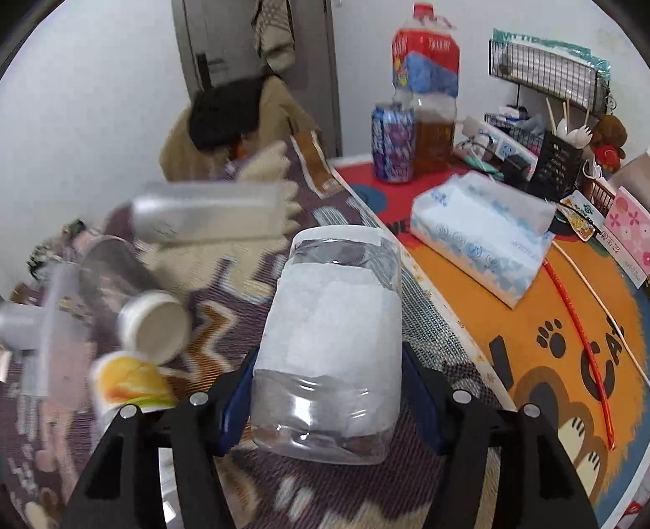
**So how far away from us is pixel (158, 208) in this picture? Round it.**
Approximately 25 cm.

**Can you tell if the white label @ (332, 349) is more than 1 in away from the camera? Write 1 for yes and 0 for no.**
1

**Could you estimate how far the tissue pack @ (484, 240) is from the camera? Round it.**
The tissue pack @ (484, 240) sits about 20 cm away.

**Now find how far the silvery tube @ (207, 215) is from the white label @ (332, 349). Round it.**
About 24 cm, straight-line.

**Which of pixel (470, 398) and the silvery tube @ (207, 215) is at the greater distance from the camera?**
The silvery tube @ (207, 215), by depth.

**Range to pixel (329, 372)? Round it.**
It's roughly 8 cm from the lens.

